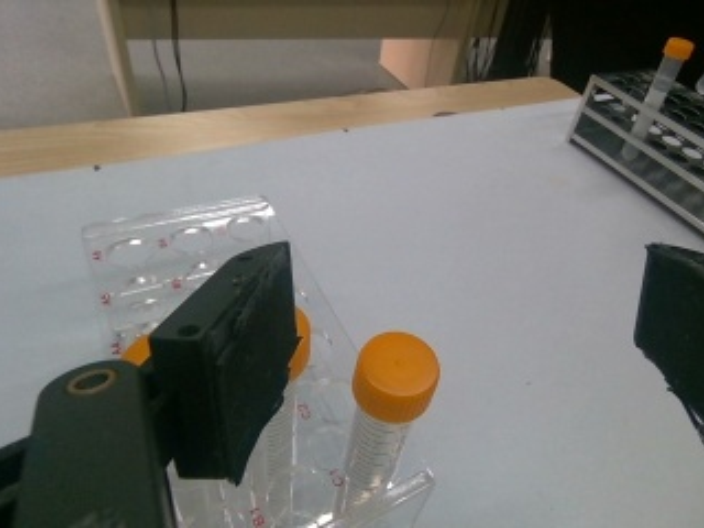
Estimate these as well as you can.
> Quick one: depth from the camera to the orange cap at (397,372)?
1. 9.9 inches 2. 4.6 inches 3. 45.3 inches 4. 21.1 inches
2. 4.6 inches
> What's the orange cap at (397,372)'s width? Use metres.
0.020 metres
